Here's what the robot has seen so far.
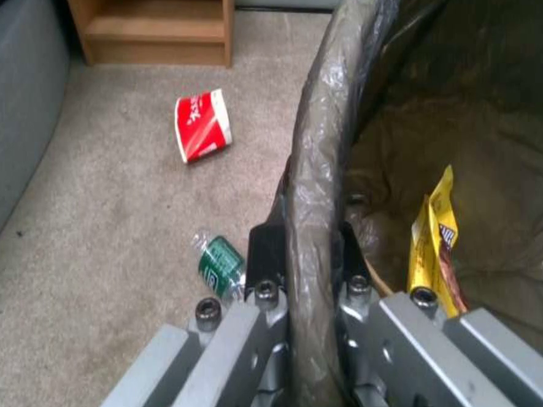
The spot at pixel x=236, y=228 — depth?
I'd estimate 554 mm.

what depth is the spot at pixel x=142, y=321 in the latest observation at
Looks like 461 mm.

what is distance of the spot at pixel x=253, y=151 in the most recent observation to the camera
668 mm.

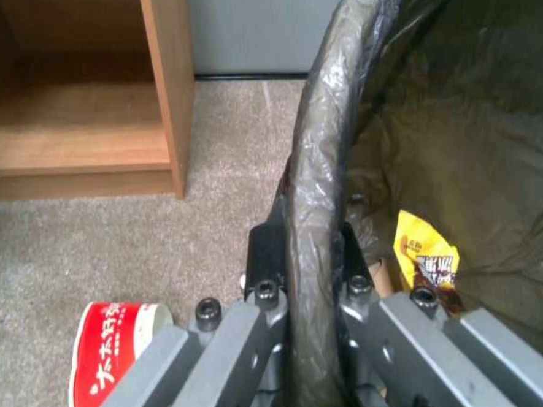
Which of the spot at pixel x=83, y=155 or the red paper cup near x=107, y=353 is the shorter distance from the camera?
The red paper cup near x=107, y=353 is the nearer one.

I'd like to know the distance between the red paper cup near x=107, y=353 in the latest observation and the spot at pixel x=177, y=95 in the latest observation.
I get 310 mm.

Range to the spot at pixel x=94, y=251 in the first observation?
It's roughly 514 mm from the lens.

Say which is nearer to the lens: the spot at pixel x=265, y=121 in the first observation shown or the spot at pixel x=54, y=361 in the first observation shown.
the spot at pixel x=54, y=361 in the first observation shown

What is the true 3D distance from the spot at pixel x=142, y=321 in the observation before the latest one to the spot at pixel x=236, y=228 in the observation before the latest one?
It's about 191 mm.

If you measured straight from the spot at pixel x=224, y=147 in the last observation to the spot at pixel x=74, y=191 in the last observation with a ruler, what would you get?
It comes to 279 mm.

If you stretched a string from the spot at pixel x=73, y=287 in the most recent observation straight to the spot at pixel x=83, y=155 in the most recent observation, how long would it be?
Roughly 166 mm.

